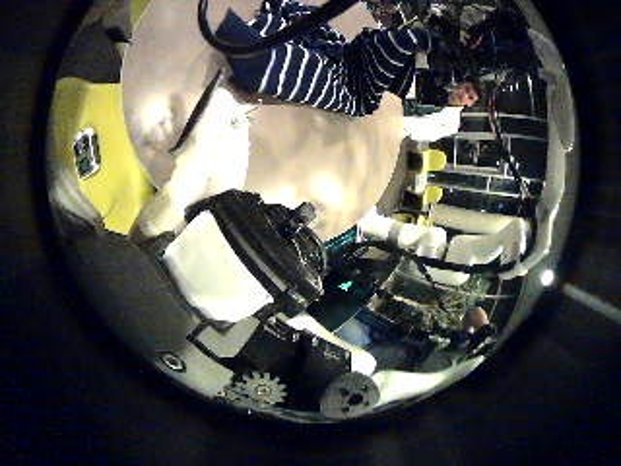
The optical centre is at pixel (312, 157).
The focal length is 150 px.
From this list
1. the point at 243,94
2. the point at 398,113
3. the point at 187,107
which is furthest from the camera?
the point at 398,113

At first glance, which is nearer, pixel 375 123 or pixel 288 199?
pixel 288 199

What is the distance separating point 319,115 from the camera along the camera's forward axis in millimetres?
301

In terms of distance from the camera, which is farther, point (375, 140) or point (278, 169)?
point (375, 140)

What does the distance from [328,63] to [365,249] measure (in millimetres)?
677

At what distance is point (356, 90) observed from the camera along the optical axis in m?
0.308

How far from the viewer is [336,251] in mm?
466

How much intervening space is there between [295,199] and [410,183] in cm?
364.3

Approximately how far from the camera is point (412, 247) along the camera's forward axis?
0.381m

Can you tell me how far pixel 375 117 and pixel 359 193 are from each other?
0.820ft

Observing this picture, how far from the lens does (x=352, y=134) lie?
14.77 inches

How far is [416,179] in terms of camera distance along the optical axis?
3260 millimetres

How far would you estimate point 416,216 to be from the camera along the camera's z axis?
274.9 centimetres

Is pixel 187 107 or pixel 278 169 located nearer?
pixel 187 107

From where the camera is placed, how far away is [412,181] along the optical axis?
10.309ft

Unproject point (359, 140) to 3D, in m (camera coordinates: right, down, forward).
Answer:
(0.132, -0.046, 0.399)

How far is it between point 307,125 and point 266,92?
109 millimetres

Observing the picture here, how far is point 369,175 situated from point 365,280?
0.311m

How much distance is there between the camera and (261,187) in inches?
9.11

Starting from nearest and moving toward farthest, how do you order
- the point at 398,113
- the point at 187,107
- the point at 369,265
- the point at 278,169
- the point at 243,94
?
1. the point at 187,107
2. the point at 243,94
3. the point at 278,169
4. the point at 369,265
5. the point at 398,113

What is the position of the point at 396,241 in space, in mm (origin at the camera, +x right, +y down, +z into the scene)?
(288, 289, 415)

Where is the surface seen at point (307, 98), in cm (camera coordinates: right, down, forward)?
(-0.9, -10.3, 24.5)

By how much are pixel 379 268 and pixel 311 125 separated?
0.518 metres
